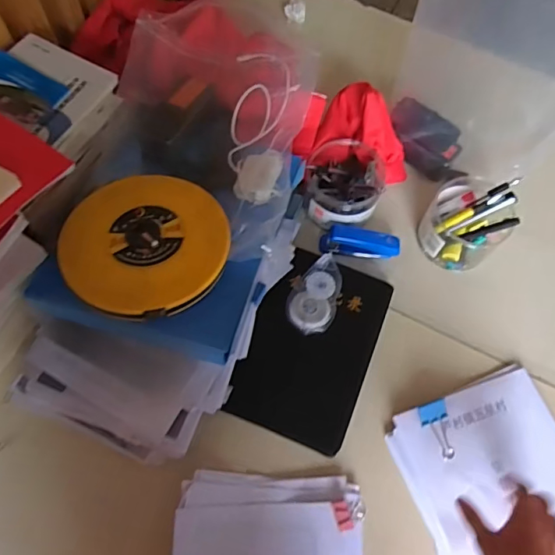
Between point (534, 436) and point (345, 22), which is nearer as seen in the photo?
point (534, 436)

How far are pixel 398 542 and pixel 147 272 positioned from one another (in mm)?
445

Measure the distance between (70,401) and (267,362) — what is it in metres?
0.255

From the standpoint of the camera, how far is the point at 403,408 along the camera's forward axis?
2.134ft

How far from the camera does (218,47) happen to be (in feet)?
2.421

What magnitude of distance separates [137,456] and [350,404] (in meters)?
0.282

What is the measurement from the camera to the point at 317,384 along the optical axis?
64.3cm

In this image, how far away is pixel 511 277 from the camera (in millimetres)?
772

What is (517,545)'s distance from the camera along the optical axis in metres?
0.485

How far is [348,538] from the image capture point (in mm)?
574

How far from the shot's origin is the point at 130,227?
54.1 cm

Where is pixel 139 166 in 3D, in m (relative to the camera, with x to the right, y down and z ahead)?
(-0.186, -0.150, 0.642)

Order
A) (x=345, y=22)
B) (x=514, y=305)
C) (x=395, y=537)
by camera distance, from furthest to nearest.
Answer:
(x=345, y=22)
(x=514, y=305)
(x=395, y=537)

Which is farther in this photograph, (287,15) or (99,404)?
(287,15)

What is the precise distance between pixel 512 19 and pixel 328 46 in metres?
0.425

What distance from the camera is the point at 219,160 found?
626mm

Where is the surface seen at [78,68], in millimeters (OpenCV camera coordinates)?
(-253, -266, 604)

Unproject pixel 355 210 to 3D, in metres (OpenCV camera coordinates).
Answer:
(0.123, -0.105, 0.752)

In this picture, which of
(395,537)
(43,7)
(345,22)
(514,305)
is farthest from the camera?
(345,22)

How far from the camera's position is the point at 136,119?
630 millimetres

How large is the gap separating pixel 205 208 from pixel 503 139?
22.15 inches

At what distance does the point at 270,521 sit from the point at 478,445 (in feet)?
0.948
